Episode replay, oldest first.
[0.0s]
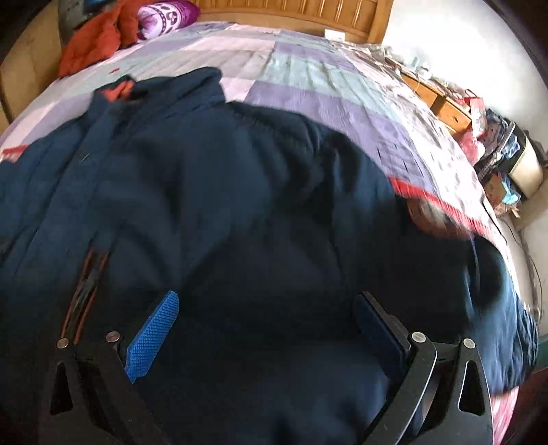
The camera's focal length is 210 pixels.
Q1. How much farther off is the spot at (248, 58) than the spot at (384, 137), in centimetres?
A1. 12.8 cm

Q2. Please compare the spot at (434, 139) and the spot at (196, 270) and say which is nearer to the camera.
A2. The spot at (196, 270)

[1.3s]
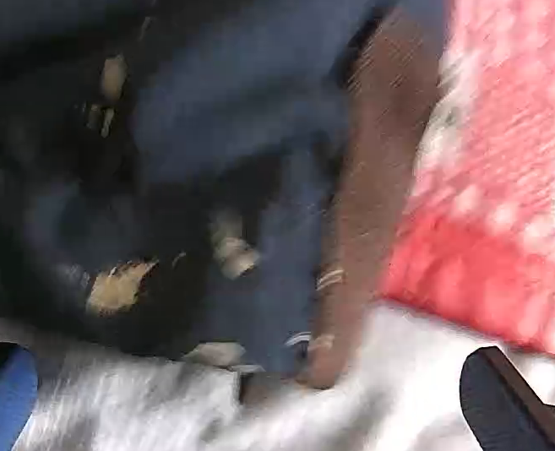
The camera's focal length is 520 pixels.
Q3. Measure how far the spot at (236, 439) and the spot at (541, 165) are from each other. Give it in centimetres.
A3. 13.6 cm

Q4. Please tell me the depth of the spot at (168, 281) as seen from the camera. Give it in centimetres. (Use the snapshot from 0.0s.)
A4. 11.5 cm

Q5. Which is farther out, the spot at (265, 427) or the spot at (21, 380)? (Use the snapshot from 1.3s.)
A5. The spot at (265, 427)

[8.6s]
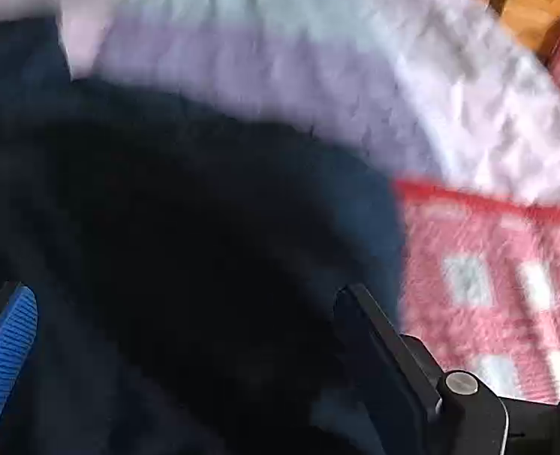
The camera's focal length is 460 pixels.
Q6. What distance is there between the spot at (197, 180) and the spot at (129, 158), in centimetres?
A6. 4.0 cm

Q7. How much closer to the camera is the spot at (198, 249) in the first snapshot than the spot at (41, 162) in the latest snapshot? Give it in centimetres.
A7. 9.4 cm

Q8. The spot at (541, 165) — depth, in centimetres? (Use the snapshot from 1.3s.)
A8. 16.8 cm

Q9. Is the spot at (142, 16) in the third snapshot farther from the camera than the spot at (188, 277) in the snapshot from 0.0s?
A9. Yep

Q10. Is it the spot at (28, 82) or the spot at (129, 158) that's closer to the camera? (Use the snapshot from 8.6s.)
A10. The spot at (129, 158)

